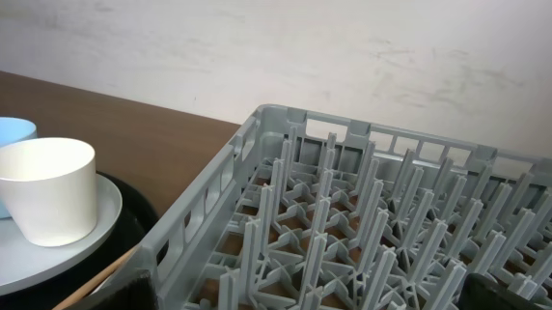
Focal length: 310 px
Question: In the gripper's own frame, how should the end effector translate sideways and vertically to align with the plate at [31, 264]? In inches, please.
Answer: left by 9.6, then down by 4.6

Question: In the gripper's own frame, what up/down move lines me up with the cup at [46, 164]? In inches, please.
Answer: down by 1.8

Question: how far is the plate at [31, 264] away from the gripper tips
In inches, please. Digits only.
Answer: 12.1

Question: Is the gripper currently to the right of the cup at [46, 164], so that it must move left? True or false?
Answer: true

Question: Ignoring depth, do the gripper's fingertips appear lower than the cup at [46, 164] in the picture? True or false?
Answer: true

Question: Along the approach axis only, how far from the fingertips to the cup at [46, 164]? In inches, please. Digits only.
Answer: 8.0

